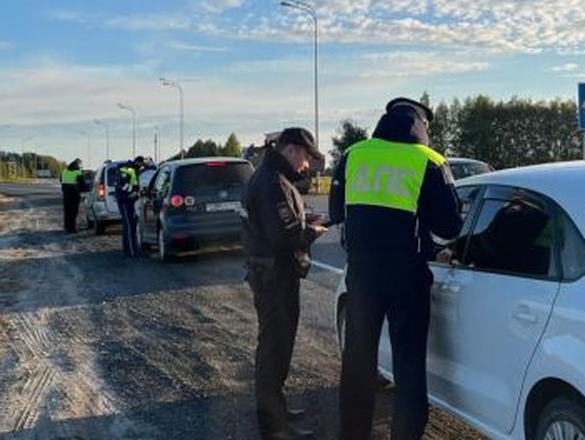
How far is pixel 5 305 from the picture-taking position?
1130 cm

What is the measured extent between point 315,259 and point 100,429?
875 centimetres

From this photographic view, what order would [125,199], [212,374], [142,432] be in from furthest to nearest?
1. [125,199]
2. [212,374]
3. [142,432]

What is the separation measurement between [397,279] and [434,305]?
384 millimetres

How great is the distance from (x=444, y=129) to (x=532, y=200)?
72.6 metres

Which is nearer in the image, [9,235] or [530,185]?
[530,185]

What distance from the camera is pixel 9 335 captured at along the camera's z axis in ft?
30.6

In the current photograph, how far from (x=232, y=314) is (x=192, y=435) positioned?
4279 millimetres

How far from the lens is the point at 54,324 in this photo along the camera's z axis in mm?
9903

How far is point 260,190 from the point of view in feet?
18.2

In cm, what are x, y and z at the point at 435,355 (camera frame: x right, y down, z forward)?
(82, 77, 511)

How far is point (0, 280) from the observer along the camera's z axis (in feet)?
45.1

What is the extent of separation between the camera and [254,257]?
5.60 meters

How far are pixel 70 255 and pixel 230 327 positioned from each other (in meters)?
9.00

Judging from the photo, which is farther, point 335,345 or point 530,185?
point 335,345

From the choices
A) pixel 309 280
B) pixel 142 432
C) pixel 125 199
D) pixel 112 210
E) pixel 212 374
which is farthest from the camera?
pixel 112 210

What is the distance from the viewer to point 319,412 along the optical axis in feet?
20.2

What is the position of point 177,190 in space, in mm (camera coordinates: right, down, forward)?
(-1916, -495, 15060)

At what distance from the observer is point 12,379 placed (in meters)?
7.43

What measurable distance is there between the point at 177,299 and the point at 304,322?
2444mm

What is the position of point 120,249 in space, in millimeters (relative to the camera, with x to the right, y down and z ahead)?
(-3510, 587, 18590)

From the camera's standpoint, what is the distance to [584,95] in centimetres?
2138

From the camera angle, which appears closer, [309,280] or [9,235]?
[309,280]
